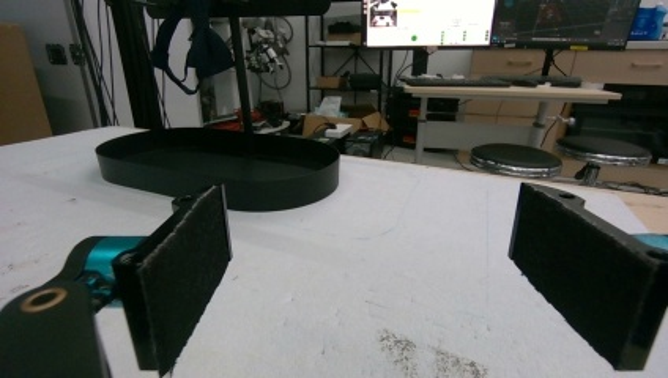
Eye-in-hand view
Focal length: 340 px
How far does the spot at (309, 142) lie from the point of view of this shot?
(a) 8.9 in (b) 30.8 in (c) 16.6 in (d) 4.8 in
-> (c)
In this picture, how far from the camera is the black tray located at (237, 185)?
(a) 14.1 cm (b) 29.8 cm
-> (b)
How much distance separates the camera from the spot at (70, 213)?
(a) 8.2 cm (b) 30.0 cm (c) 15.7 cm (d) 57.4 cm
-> (b)
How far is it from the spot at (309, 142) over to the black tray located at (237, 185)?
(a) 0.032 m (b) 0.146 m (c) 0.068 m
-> (b)
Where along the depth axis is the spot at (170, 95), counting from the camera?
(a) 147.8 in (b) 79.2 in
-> (b)
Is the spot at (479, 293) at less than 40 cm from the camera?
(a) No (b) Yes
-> (b)
